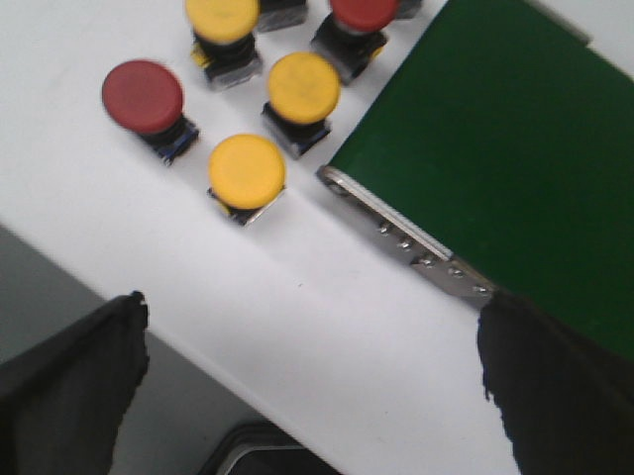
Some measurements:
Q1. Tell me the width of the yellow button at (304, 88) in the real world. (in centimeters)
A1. It's about 3.7 cm across.

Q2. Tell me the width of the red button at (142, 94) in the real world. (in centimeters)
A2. It's about 3.8 cm across.

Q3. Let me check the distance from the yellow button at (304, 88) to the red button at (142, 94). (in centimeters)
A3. Straight line: 8.0 cm.

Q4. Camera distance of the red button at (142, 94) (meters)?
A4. 0.238 m.

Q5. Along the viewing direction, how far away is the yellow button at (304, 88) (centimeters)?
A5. About 24.9 cm.

